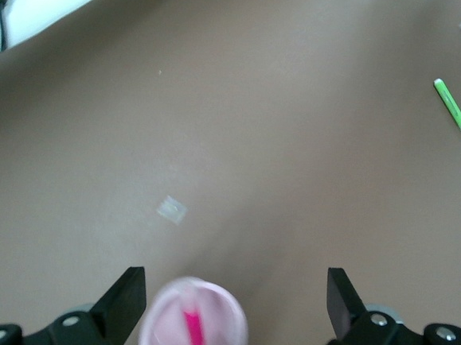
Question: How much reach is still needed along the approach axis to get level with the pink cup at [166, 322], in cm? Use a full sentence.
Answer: In the gripper's forward direction, the gap from the tips to the pink cup at [166, 322] measures 13.8cm.

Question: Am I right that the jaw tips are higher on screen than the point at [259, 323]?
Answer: Yes.

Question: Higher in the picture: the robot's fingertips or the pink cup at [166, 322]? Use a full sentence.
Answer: The robot's fingertips are higher in the picture.

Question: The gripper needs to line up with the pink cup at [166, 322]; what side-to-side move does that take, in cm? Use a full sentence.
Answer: To line the gripper up with the pink cup at [166, 322], it needs to move 8.2cm left.

